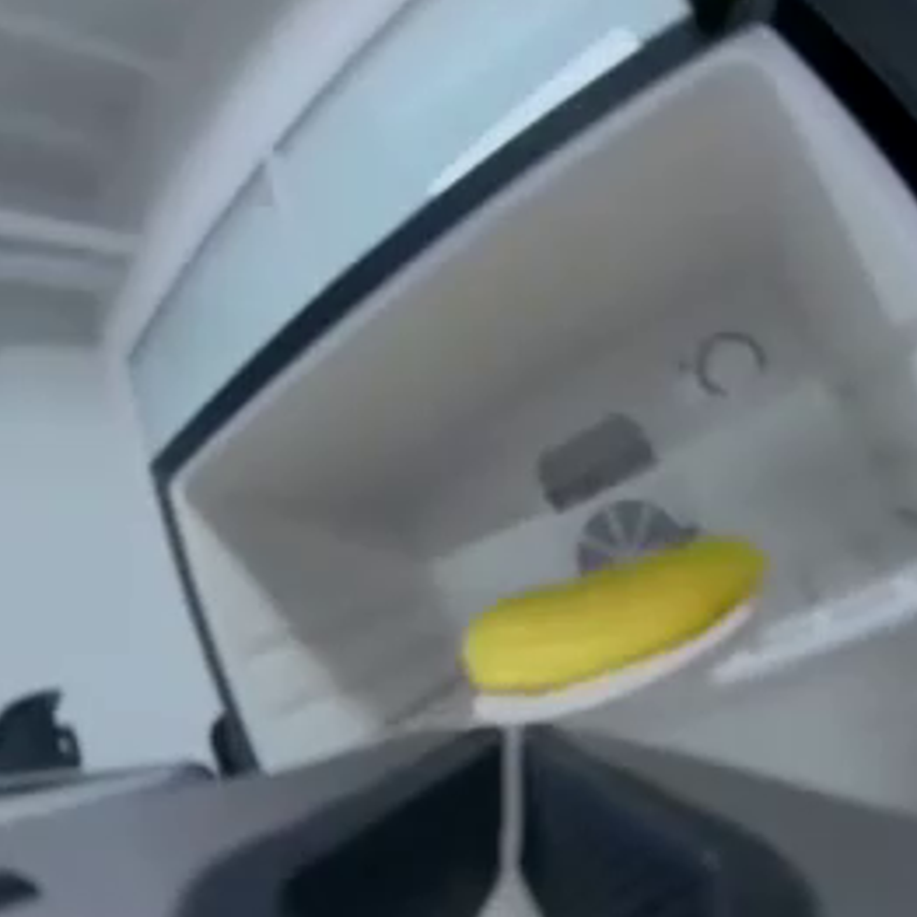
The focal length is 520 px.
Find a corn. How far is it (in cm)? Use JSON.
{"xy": [610, 617], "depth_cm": 22.8}
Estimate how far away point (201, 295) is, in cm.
144.9
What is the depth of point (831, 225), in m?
0.158
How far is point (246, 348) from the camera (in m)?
1.329
